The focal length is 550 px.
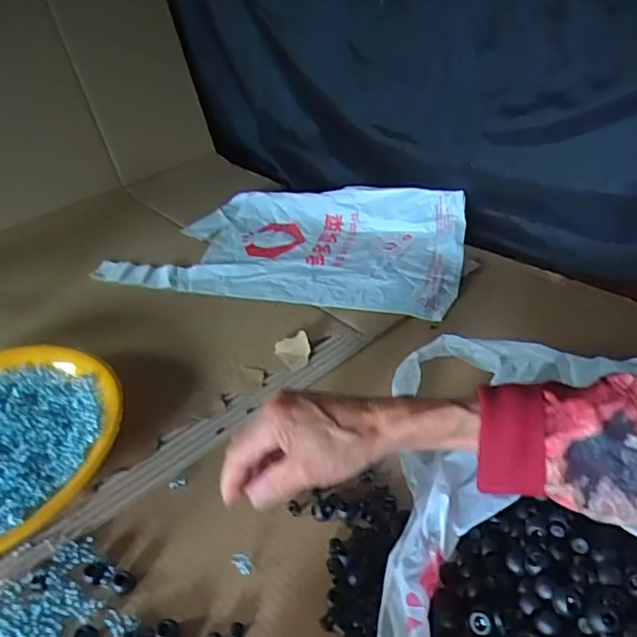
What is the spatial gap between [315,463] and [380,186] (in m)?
0.50

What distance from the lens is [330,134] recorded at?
2.753 ft

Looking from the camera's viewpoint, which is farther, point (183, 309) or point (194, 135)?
point (194, 135)

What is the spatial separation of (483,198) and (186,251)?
1.369 feet

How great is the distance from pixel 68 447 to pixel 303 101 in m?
0.60

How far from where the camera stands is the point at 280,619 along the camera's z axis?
365mm

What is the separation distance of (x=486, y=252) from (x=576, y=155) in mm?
164

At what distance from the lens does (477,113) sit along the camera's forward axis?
65.3 cm

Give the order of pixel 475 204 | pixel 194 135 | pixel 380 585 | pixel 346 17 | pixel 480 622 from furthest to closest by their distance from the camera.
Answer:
pixel 194 135 → pixel 346 17 → pixel 475 204 → pixel 380 585 → pixel 480 622

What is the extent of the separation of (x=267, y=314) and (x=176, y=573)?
0.31 metres

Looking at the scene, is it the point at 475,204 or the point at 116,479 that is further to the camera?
the point at 475,204

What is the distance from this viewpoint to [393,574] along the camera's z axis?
1.130ft

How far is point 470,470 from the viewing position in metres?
0.39

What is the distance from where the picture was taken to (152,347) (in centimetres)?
60.2

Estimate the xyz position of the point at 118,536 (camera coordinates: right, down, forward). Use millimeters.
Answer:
(-155, 169, 425)

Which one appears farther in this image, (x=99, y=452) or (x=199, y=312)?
(x=199, y=312)

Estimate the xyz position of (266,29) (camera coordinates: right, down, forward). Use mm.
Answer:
(-78, -433, 821)

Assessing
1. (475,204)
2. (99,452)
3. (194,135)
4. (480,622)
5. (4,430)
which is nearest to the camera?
(480,622)

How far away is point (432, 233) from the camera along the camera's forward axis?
721 mm

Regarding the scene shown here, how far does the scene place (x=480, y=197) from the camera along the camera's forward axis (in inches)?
27.46

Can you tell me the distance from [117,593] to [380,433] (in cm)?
22.1

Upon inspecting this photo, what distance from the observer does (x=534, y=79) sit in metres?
0.59

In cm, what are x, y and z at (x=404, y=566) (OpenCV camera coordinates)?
(5.2, 15.2, 33.5)
